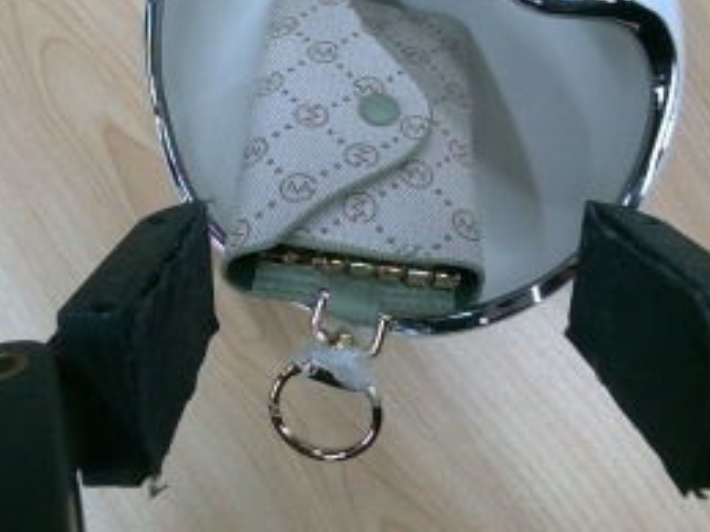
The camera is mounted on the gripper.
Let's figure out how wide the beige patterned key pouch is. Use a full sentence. A gripper closing on the beige patterned key pouch needs an opening of about 5.8 cm.
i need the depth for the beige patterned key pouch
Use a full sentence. From the viewpoint of this photo, the beige patterned key pouch is 14.1 cm away.
